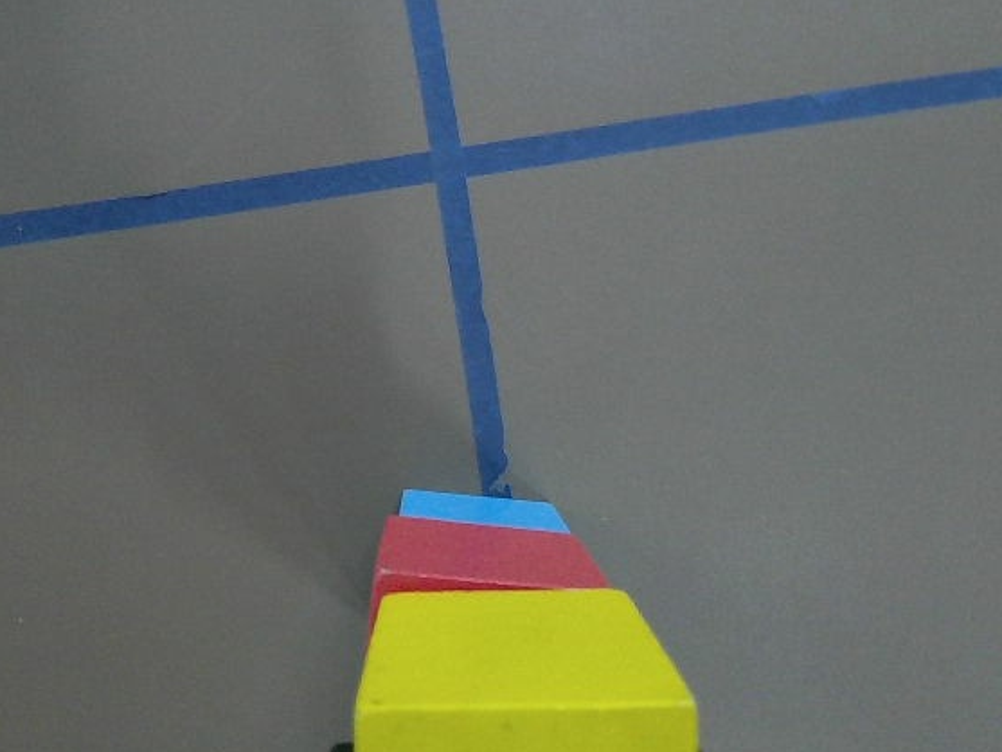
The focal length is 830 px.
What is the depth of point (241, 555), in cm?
26.9
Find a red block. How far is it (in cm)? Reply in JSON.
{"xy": [425, 555], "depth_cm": 20.1}
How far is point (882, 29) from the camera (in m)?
0.27
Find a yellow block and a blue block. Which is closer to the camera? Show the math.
Yellow block: at (484, 675), depth ≈ 13.7 cm
Blue block: at (517, 517), depth ≈ 24.6 cm
Compare the depths: 13.7 < 24.6
Answer: yellow block
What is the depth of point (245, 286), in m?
0.27
